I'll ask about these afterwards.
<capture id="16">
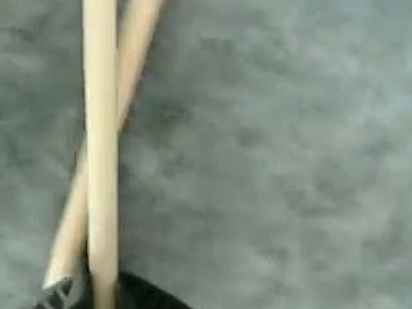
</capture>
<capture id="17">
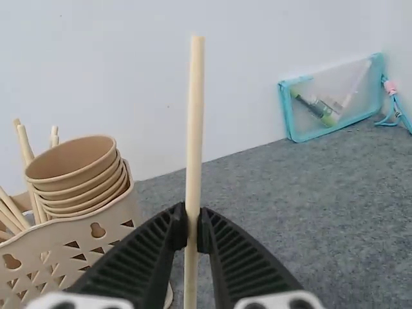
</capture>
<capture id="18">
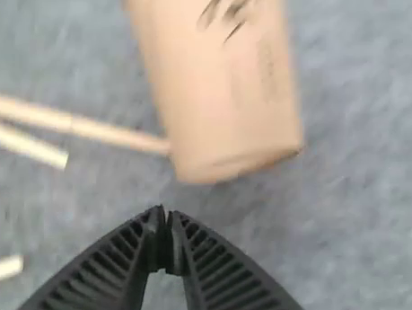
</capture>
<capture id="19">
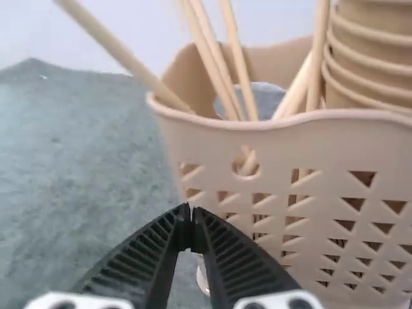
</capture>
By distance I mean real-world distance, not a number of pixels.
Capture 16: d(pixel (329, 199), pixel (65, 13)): 59 millimeters.
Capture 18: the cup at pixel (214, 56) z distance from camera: 145 millimeters.
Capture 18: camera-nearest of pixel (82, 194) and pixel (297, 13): Pixel (82, 194).
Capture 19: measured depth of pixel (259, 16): 371 millimeters.
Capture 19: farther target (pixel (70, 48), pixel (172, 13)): Pixel (70, 48).
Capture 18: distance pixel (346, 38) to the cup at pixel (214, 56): 127 millimeters.
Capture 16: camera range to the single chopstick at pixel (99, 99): 104 millimeters.
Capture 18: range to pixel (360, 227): 201 millimeters.
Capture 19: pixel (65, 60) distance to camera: 560 millimeters.
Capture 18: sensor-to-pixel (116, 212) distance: 176 millimeters.
